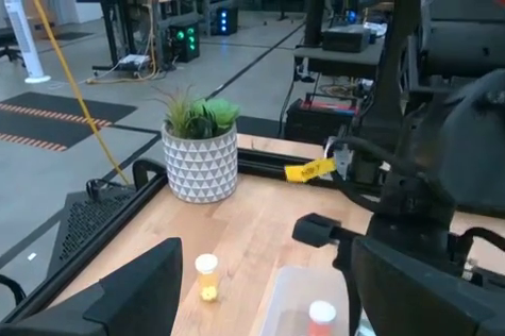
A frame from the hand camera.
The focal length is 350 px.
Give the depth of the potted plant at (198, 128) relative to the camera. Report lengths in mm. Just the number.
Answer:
552
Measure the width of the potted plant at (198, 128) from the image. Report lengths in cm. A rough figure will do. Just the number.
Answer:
12
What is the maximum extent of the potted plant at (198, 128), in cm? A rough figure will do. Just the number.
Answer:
18
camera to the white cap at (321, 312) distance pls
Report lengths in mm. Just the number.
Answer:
351
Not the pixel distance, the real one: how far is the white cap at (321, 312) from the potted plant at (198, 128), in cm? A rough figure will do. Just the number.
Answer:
34
